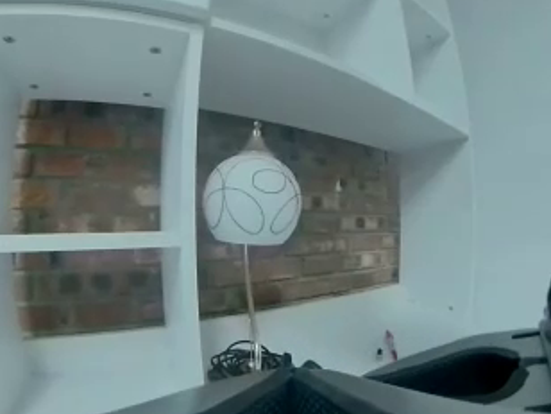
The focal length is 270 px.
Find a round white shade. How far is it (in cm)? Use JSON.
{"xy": [251, 201], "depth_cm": 30.7}
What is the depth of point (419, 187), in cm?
77.2
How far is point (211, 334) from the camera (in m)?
0.513
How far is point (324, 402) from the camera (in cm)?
8.3
